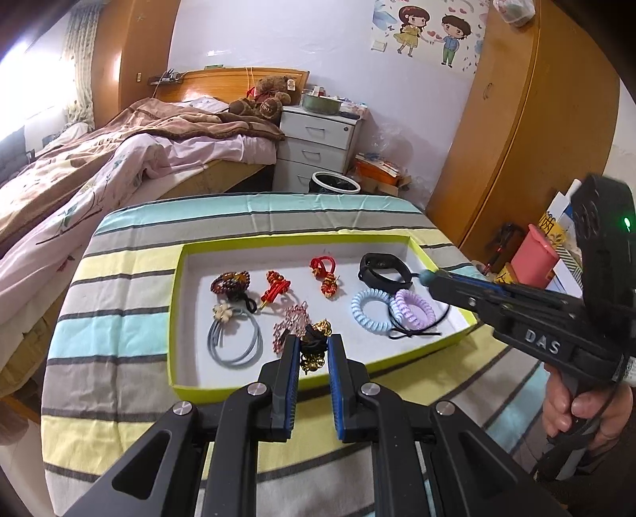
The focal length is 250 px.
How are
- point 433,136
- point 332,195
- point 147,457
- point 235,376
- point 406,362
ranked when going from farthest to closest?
point 433,136 → point 332,195 → point 406,362 → point 235,376 → point 147,457

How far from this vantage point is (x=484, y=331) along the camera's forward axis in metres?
0.251

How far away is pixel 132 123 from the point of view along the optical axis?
1105 mm

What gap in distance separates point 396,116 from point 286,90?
71.6 cm

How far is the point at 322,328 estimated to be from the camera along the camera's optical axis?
124mm

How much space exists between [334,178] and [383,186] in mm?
377

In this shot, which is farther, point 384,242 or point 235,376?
point 384,242

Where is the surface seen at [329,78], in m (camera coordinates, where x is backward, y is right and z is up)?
(-1.220, 0.095, 1.328)

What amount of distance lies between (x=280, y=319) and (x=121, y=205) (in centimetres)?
60.5

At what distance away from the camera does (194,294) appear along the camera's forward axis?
0.699ft

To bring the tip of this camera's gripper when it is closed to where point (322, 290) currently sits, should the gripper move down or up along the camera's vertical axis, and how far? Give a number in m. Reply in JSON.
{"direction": "up", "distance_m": 0.023}

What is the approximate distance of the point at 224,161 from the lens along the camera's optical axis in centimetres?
85.7

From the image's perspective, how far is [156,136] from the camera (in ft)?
2.020

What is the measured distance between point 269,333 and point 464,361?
0.202 m

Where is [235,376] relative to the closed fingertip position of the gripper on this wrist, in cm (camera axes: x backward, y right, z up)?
(-3.6, -6.0, -3.9)

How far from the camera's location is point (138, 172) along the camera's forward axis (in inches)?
19.75

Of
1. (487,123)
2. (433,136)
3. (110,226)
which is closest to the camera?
(110,226)

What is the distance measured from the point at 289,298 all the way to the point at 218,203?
20.4cm

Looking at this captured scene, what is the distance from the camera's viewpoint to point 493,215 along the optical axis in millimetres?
773

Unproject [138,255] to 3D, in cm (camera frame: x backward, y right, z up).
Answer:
(-23.3, -20.9, 2.7)

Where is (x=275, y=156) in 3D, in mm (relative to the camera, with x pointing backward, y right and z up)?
(-1172, -211, 650)

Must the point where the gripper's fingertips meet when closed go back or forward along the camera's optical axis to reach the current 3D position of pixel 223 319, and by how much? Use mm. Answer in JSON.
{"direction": "forward", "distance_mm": 56}

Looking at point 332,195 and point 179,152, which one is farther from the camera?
point 179,152

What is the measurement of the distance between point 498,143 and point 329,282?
96.6cm

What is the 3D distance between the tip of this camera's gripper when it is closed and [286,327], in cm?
7.7

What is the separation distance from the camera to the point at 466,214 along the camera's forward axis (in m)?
0.885

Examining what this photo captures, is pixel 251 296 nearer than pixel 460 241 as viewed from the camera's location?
Yes
